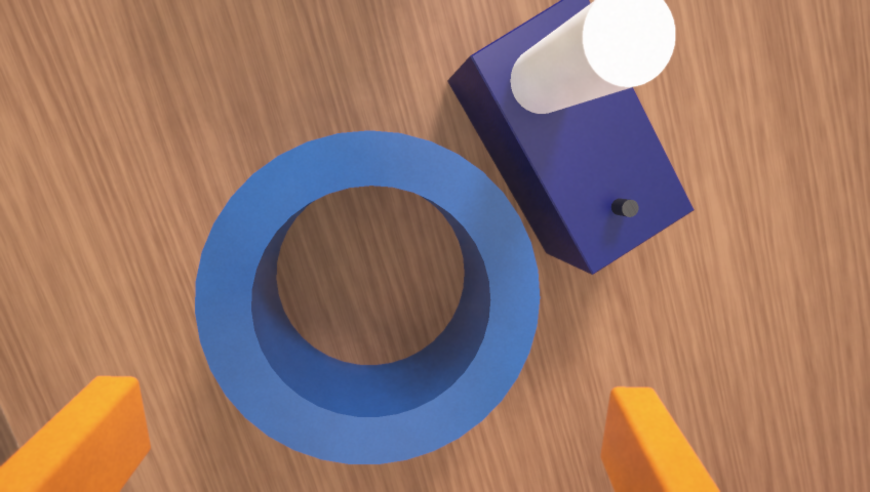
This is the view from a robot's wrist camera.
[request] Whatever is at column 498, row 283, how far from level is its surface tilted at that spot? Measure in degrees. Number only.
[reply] 0
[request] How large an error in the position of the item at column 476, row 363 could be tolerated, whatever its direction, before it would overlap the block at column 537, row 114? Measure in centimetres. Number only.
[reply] 1.2
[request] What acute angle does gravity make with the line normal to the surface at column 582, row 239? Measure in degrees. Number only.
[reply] 1
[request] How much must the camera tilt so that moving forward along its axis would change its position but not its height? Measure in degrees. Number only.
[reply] 79
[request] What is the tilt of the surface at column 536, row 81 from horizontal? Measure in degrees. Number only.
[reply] 90
